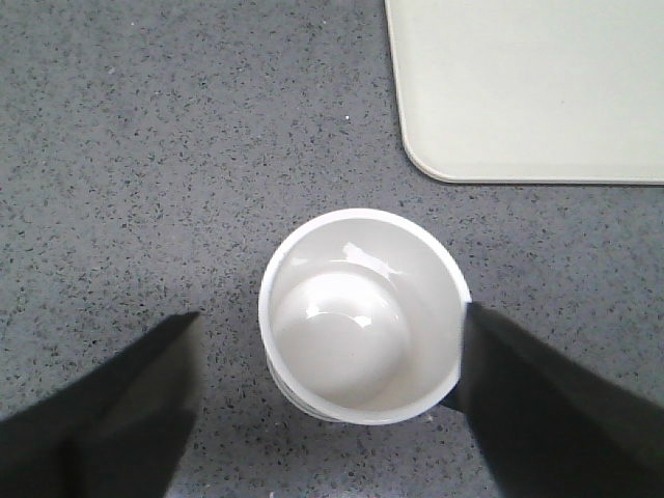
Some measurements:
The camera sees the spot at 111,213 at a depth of 0.308 m.
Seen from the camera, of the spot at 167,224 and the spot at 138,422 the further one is the spot at 167,224.
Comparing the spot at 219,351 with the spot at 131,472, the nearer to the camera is the spot at 131,472.
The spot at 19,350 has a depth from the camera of 0.272 m.
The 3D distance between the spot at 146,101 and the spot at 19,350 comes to 0.170 m.
